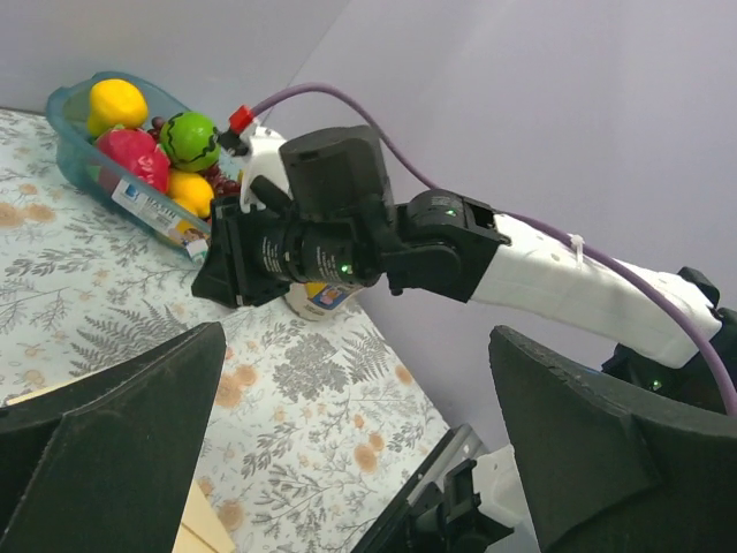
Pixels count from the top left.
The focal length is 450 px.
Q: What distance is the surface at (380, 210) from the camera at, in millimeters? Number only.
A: 322
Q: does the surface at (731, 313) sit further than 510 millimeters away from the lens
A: no
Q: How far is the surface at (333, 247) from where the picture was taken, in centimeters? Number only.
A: 34.3
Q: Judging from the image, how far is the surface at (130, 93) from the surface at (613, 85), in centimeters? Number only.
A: 68.0
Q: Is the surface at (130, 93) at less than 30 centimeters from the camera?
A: no
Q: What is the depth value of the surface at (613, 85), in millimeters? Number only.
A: 638
